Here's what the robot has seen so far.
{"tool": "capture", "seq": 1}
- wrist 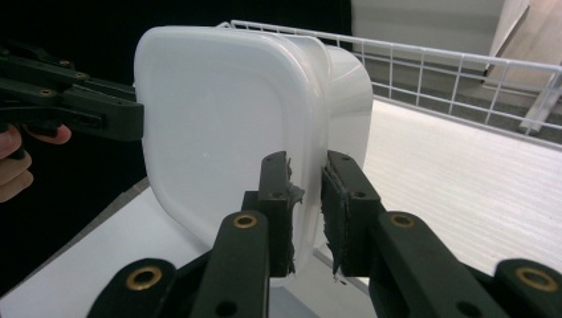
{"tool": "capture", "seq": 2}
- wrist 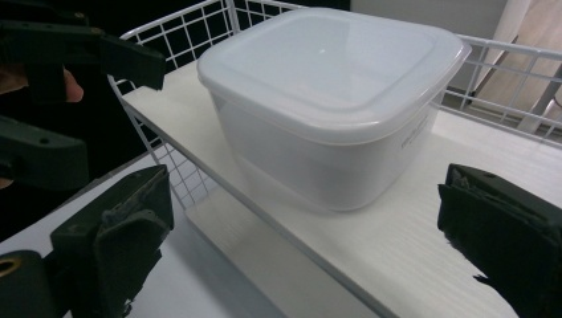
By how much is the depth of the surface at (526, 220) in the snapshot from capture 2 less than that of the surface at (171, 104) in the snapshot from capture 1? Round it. 11 cm
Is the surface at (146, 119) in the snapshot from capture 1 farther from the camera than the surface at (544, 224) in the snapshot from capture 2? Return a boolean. true
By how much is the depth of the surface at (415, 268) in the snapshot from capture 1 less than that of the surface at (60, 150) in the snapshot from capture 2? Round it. 4 cm
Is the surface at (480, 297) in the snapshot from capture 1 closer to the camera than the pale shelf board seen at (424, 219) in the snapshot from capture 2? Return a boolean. true
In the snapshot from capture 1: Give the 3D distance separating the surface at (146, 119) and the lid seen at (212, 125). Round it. 6 cm
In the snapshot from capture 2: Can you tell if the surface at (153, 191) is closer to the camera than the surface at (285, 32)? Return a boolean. true
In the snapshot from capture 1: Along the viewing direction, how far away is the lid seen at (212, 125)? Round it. 16 cm
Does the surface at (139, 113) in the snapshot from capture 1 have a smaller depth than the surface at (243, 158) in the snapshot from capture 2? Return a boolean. true
